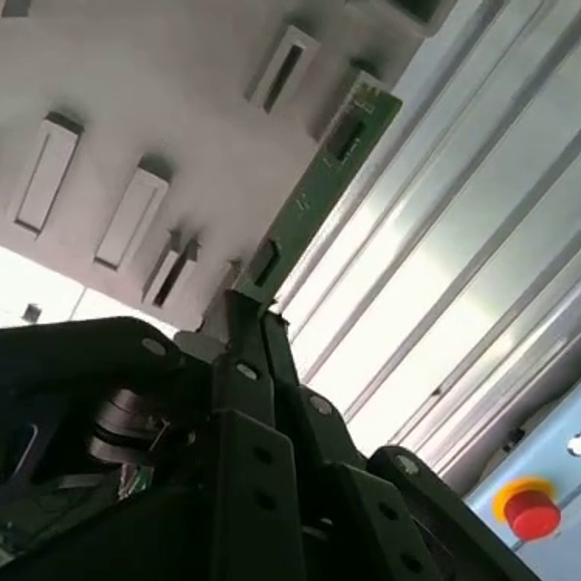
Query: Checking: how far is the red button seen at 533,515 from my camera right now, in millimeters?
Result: around 359 millimeters
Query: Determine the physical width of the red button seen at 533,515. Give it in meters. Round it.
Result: around 0.03 meters
